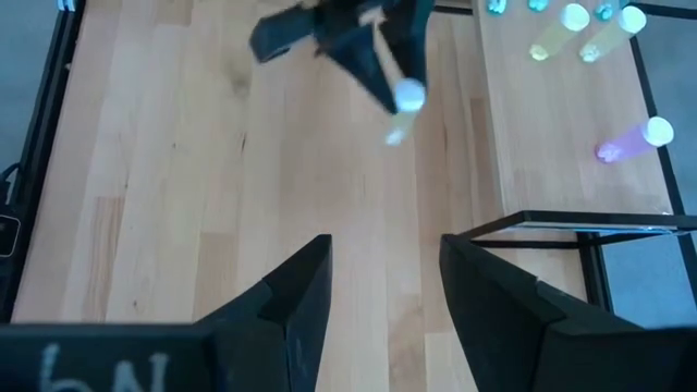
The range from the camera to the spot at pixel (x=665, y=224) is 329 millimetres.
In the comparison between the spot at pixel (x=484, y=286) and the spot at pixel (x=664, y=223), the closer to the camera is the spot at pixel (x=484, y=286).
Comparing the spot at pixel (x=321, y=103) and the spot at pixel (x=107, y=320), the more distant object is the spot at pixel (x=321, y=103).
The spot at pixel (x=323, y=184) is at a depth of 476 millimetres.
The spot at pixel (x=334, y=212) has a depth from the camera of 468 millimetres.
